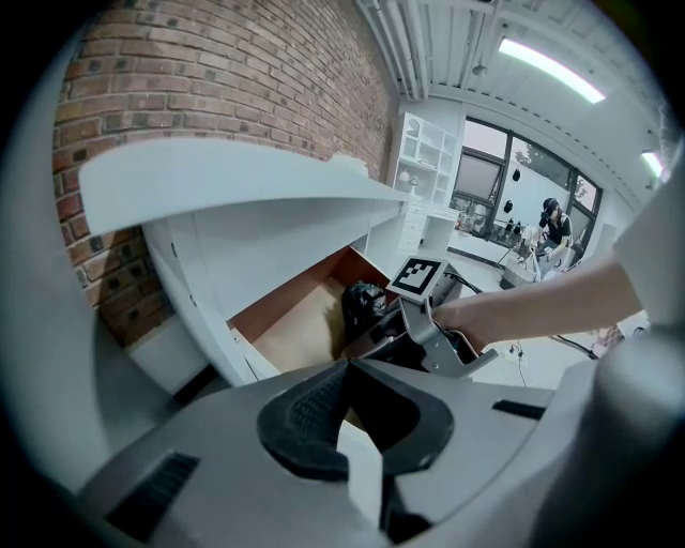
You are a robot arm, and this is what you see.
**Which has the larger distance to the camera, the open brown drawer or pixel column 481, row 255? If something is missing from the image, reply 'unknown'.**
pixel column 481, row 255

**Pixel column 278, row 225 to pixel column 483, row 277, how far? Use centimeters.**
261

